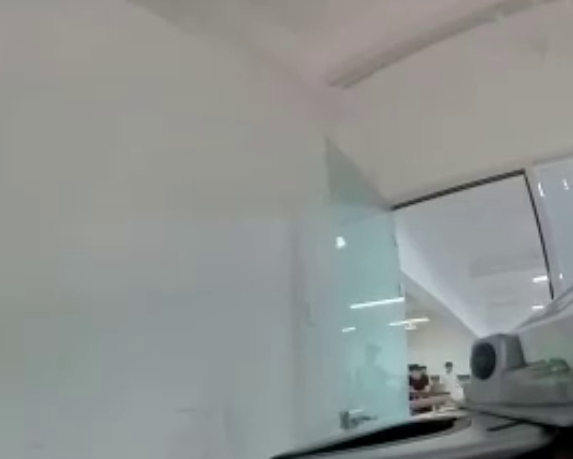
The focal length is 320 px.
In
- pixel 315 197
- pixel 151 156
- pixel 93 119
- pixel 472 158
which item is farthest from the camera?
pixel 472 158

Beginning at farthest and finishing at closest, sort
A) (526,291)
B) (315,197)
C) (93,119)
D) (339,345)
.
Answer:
(526,291)
(315,197)
(339,345)
(93,119)

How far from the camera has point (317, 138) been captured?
182.9cm

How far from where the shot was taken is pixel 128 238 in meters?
0.81

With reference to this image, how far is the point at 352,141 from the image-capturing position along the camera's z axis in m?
2.67

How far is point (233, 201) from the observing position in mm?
1180

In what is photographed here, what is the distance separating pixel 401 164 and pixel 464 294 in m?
2.57

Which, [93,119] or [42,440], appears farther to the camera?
[93,119]

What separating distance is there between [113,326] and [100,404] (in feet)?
0.64

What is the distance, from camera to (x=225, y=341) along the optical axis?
3.105 ft

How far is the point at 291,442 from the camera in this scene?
1033 millimetres

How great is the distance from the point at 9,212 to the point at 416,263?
129.86 inches

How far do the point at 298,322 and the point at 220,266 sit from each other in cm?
42.7

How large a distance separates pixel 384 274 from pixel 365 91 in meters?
1.62

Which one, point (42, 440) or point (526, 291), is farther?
point (526, 291)

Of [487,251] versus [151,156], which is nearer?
[151,156]

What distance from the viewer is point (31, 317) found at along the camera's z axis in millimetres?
551

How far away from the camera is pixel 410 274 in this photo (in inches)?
120.76

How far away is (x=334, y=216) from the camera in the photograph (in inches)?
65.42

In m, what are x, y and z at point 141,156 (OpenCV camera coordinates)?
(-0.413, -0.234, 0.938)

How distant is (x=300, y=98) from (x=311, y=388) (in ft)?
6.35

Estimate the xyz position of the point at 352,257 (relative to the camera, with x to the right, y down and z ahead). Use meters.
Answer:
(0.332, 0.133, 1.682)

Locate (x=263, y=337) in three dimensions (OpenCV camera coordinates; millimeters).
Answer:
(-74, 369, 1090)
